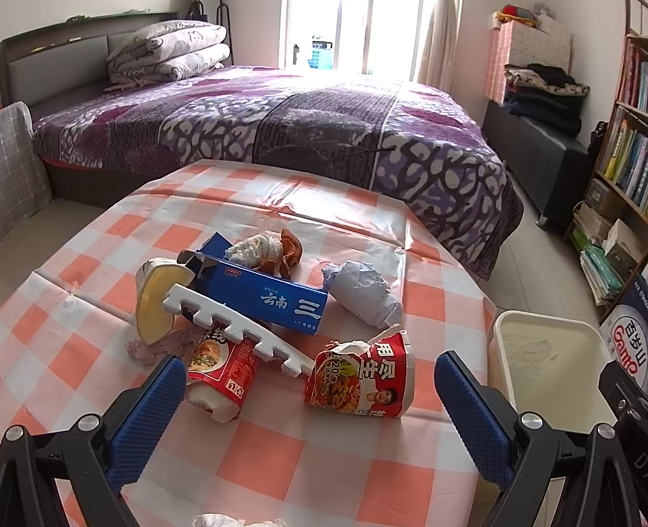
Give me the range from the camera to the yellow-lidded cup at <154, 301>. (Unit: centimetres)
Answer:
24.3 cm
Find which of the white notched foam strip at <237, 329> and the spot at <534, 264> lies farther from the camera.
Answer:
the spot at <534, 264>
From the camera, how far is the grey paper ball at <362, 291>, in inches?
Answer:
11.6 in
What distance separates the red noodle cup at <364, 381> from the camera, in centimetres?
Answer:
22.4 cm
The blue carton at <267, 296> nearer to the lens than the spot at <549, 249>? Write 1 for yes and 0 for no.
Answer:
1
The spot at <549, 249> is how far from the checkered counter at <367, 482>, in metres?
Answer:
1.190 m
